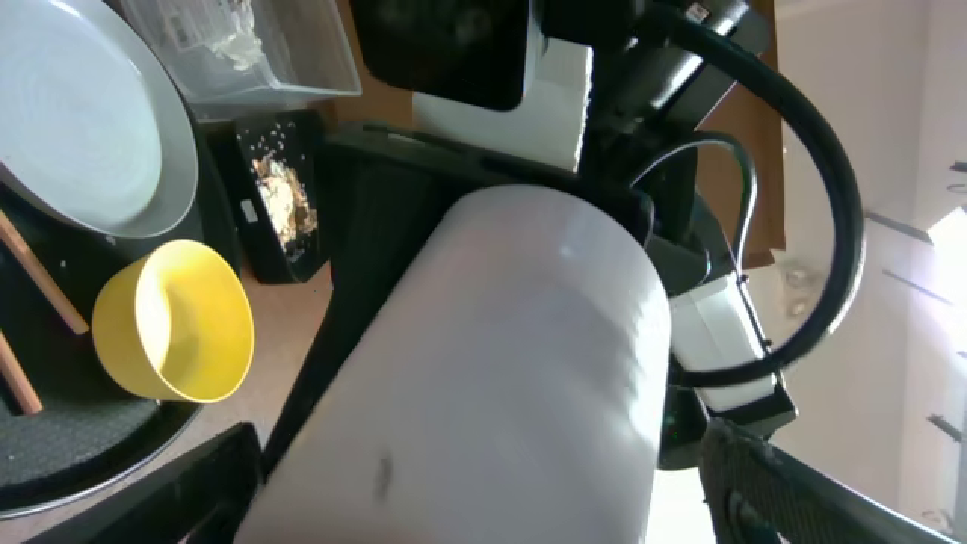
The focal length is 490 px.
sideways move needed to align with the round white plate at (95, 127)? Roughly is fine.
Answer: Compared with the fingertips, the round white plate at (95, 127) sits off to the side by 29 centimetres left.
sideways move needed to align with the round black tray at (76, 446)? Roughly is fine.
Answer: Compared with the fingertips, the round black tray at (76, 446) sits off to the side by 25 centimetres left.
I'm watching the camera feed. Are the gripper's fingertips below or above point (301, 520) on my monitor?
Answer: The gripper's fingertips appear above point (301, 520) in the photo.
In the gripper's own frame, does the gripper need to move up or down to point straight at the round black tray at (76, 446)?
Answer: To aim directly at the round black tray at (76, 446), the end effector must shift, in its own frame, down.
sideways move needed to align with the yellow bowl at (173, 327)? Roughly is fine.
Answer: Compared with the fingertips, the yellow bowl at (173, 327) sits off to the side by 25 centimetres left.
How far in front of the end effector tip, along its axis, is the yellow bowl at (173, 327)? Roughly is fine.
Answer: In the gripper's forward direction, the gap from the tips to the yellow bowl at (173, 327) measures 25 centimetres.
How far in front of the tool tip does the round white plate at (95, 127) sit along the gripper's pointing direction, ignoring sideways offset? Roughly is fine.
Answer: Moving straight along its axis, the tool tip reaches the level of the round white plate at (95, 127) after 30 centimetres.
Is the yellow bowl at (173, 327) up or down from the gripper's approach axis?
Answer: In the end effector's frame, pointing straight at the yellow bowl at (173, 327) requires the gripper to move down.
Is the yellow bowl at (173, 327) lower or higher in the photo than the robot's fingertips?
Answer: The yellow bowl at (173, 327) is higher in the photo.
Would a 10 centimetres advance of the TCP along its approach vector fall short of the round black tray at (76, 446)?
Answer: Yes
